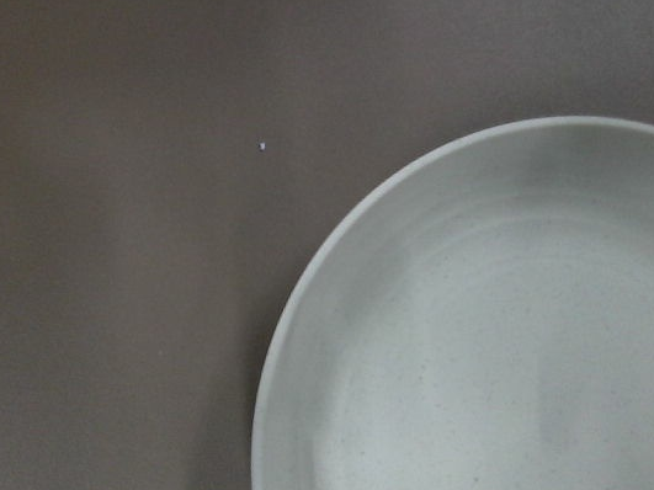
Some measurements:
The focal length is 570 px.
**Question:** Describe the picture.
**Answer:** A pale, round, speckled dish is partly in view on a plain brownish-grey surface, with a tiny white speck lying nearby.

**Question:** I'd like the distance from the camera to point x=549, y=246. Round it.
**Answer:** 20 centimeters

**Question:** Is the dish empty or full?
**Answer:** The part of the dish in view is empty.

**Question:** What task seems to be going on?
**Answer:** Unclear, perhaps approaching a dish

